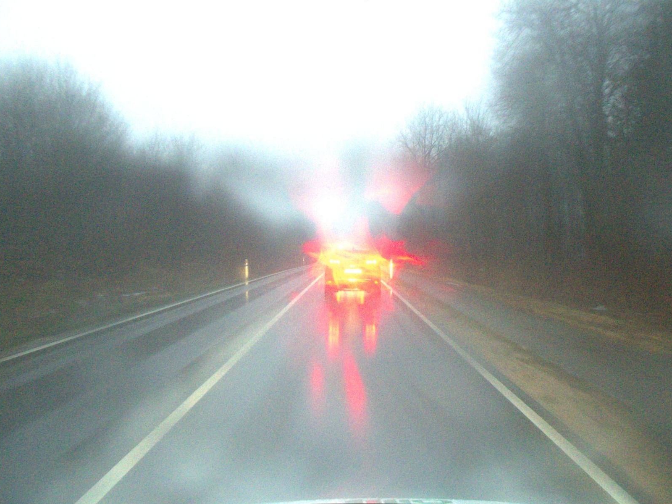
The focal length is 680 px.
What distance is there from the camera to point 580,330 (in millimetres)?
14800

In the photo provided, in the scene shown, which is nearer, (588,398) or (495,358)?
(588,398)

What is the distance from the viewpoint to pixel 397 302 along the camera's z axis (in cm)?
1982

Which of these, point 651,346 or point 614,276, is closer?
point 651,346

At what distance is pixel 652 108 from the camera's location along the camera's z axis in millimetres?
22560

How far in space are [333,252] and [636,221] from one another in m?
9.46

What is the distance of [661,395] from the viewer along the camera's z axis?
760cm

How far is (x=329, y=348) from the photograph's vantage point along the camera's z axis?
776 inches

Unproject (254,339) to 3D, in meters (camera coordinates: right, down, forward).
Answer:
(-1.36, 1.39, 11.37)

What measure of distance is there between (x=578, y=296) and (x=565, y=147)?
18.2ft

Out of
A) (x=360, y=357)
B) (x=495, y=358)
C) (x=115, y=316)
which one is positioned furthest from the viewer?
(x=360, y=357)

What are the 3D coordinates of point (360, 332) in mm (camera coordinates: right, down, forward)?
(714, 2234, 19813)

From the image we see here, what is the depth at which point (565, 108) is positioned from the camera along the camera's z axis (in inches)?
863

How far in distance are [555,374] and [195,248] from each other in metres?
40.4

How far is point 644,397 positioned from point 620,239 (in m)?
14.7

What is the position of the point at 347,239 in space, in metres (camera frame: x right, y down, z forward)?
(0.35, -0.36, 19.96)

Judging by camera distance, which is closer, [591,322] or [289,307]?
[591,322]

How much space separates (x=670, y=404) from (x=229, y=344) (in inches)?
231

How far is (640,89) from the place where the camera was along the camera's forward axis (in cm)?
2090

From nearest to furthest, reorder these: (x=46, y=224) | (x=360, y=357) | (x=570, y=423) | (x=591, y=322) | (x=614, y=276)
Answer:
(x=570, y=423), (x=591, y=322), (x=360, y=357), (x=614, y=276), (x=46, y=224)

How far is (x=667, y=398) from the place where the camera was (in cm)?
752

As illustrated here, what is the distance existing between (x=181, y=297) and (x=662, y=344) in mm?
15903

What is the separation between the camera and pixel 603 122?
22.3 meters
